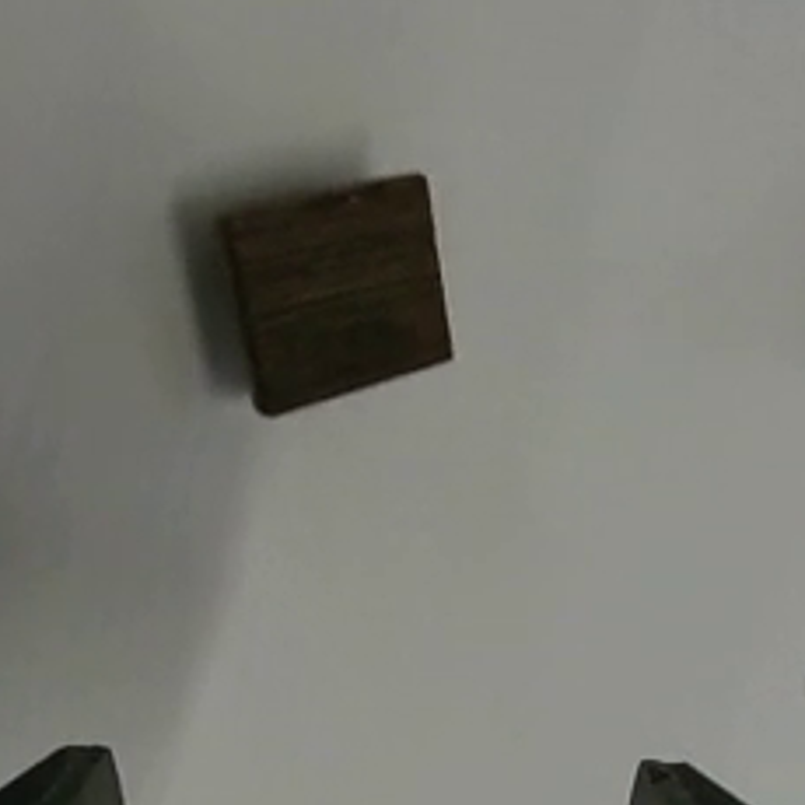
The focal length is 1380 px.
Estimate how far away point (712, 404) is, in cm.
27.4
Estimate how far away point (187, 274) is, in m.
0.208
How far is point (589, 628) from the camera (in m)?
0.267
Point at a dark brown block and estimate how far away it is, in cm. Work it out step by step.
Position in the image: (341, 288)
Edge pixels: (322, 196), (358, 385)
Apparent size = √((358 - 322)² + (385 - 196)²) = 192 px
Actual size ≈ 2.8 cm
Depth = focal length × actual size / apparent size = 1380 × 2.8 / 192 = 20.1 cm
